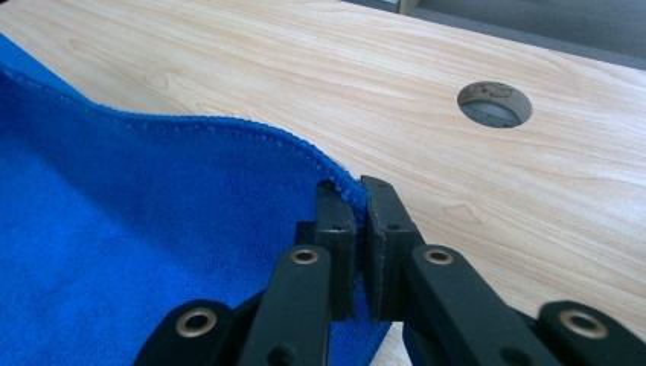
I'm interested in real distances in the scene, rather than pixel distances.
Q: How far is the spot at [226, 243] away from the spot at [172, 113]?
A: About 13.7 centimeters.
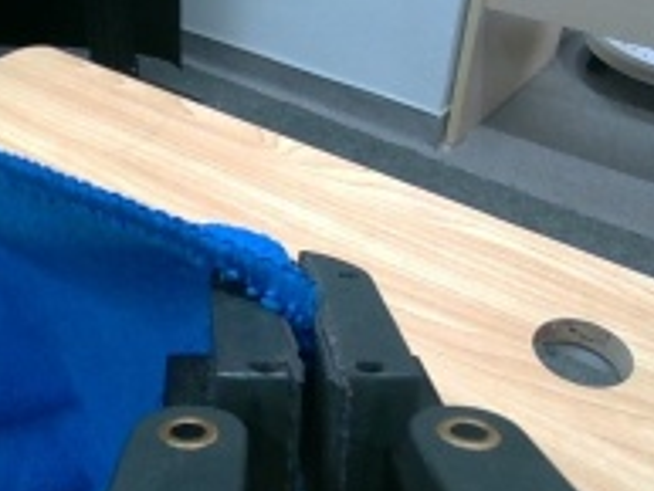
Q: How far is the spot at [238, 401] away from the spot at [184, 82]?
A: About 190.7 centimeters.
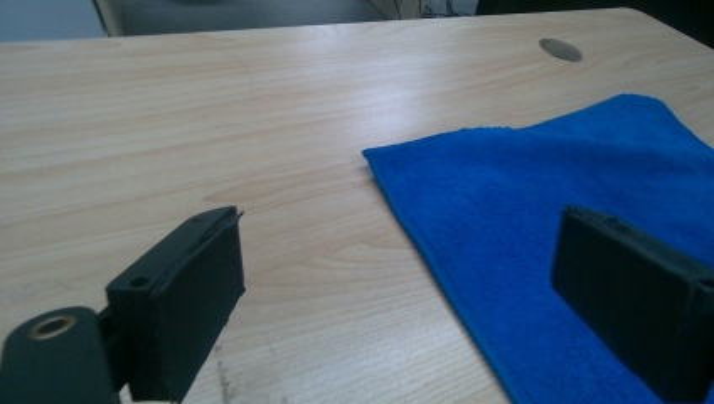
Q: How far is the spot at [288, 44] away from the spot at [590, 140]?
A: About 25.3 centimeters.
